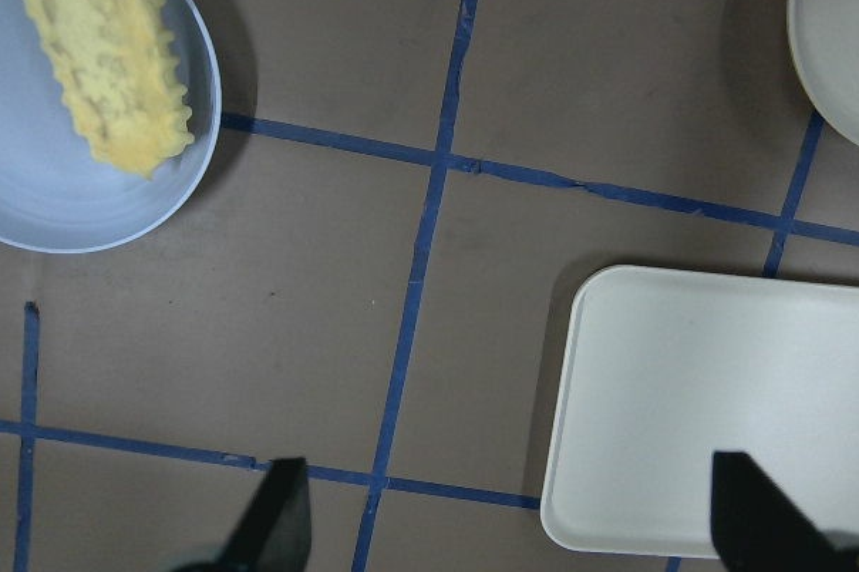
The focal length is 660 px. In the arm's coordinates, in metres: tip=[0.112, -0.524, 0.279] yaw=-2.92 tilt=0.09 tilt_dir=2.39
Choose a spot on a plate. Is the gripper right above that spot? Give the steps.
Plate: pixel (56, 195)
Going straight down, the gripper lands at: (454, 240)
Error right in the picture ≈ -0.252 m
Error up in the picture ≈ 0.039 m
Picture right, in the arm's axes = (cos(yaw), sin(yaw)) = (cos(-2.92), sin(-2.92)) = (-0.976, -0.220)
Picture up, in the arm's axes = (-sin(yaw), cos(yaw)) = (0.220, -0.976)
Move = error right × picture right + error up × picture up = -0.252 × (-0.976, -0.220) + 0.039 × (0.220, -0.976) = (0.255, 0.017) m
New position = tip + move = (0.112, -0.524) + (0.255, 0.017) = (0.367, -0.507) m
Distance to move = √(0.255² + 0.017²) = 0.256 m
Lined up (within 0.02 m)? 0.256 ≥ 0.02, so no
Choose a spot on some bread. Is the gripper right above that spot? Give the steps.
Bread: pixel (98, 32)
Going straight down, the gripper lands at: (454, 240)
Error right in the picture ≈ -0.185 m
Error up in the picture ≈ 0.131 m
Picture right, in the arm's axes = (cos(yaw), sin(yaw)) = (cos(-2.92), sin(-2.92)) = (-0.976, -0.220)
Picture up, in the arm's axes = (-sin(yaw), cos(yaw)) = (0.220, -0.976)
Move = error right × picture right + error up × picture up = -0.185 × (-0.976, -0.220) + 0.131 × (0.220, -0.976) = (0.209, -0.087) m
New position = tip + move = (0.112, -0.524) + (0.209, -0.087) = (0.321, -0.611) m
Distance to move = √(0.209² + (-0.087)²) = 0.226 m
Lined up (within 0.02 m)? 0.226 ≥ 0.02, so no
